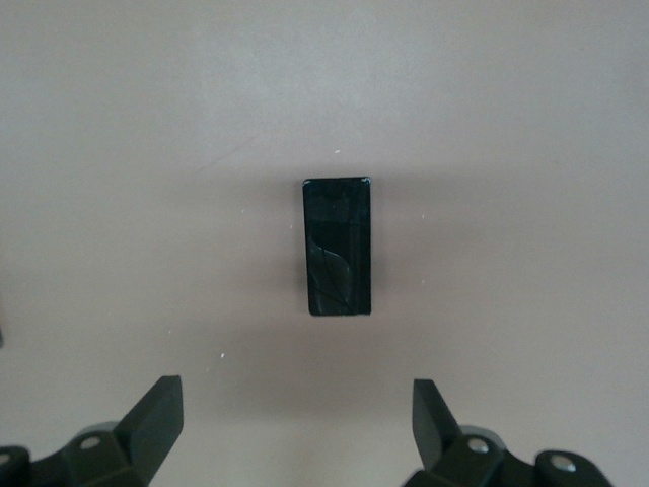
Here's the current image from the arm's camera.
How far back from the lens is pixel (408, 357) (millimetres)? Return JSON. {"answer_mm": 476}
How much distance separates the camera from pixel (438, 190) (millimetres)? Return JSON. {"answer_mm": 421}
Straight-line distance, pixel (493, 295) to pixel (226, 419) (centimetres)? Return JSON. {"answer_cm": 36.5}
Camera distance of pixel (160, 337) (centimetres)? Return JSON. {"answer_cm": 46.8}
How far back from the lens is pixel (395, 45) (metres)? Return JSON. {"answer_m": 0.380}
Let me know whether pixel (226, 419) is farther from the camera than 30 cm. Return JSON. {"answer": true}
